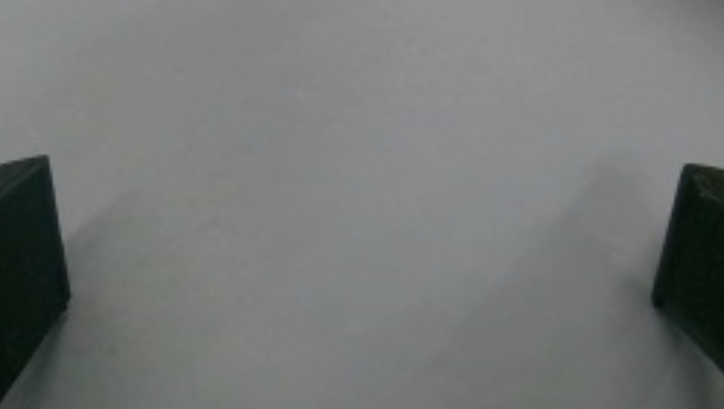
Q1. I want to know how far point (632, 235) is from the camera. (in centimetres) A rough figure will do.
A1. 11 cm

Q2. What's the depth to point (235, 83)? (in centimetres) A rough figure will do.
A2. 11 cm

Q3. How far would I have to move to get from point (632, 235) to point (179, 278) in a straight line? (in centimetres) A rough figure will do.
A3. 7 cm

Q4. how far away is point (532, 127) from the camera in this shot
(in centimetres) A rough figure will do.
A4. 12 cm

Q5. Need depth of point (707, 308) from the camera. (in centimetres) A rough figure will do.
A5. 8 cm

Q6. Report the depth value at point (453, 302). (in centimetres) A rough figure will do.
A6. 10 cm

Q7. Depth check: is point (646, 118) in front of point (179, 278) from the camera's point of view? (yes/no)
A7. No

